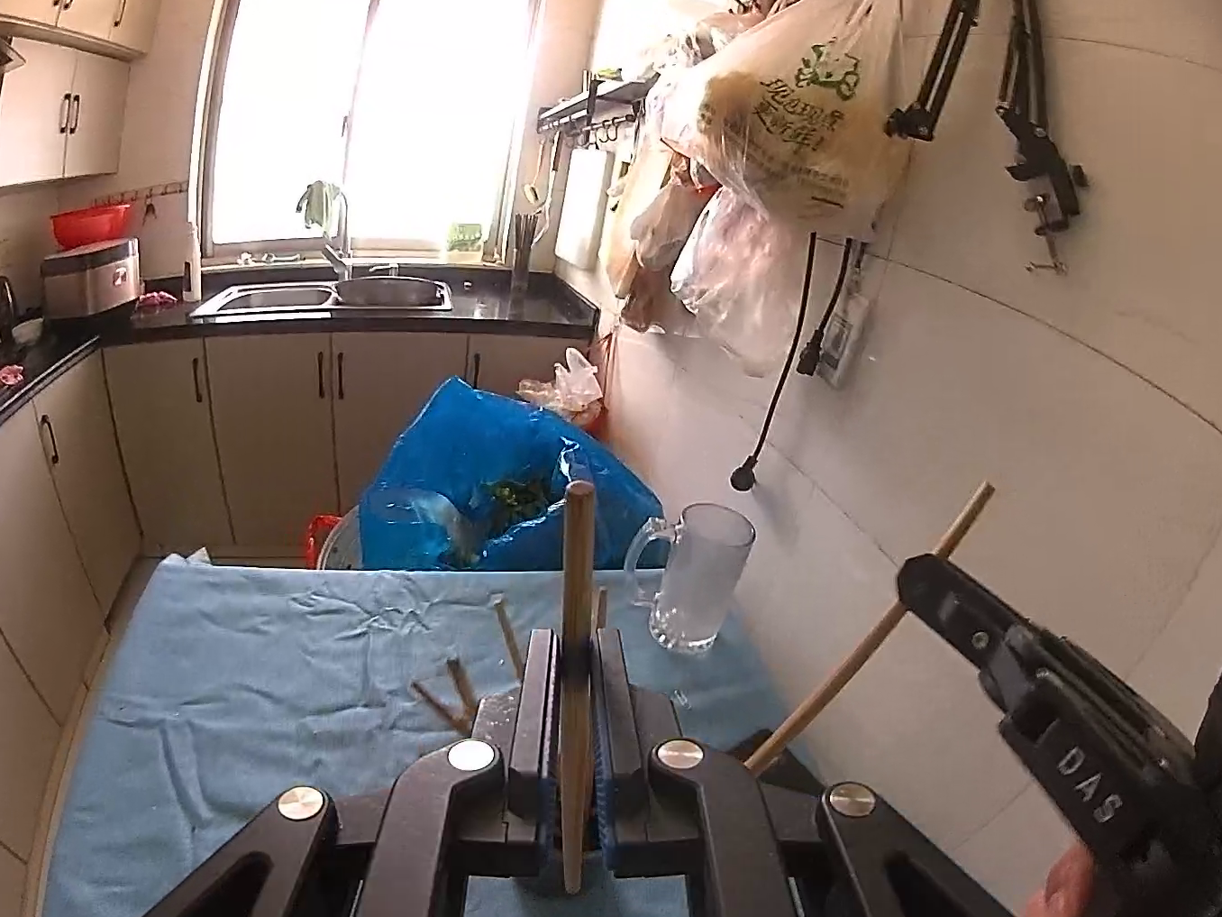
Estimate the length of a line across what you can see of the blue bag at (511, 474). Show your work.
True span ≈ 39.8 cm
Edge pixels: (379, 473), (635, 475)
Span in pixels = √((635 − 379)² + (475 − 473)²) = 256 px
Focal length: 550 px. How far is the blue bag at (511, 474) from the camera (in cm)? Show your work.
Distance = focal length × true span ÷ span in pixels = 550 × 39.8 ÷ 256 = 85.5 cm
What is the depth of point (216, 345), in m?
1.196
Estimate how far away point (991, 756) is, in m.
0.375
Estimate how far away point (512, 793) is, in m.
0.075
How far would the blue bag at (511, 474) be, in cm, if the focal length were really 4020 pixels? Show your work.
Distance = focal length × true span ÷ span in pixels = 4020 × 39.8 ÷ 256 = 625.0 cm
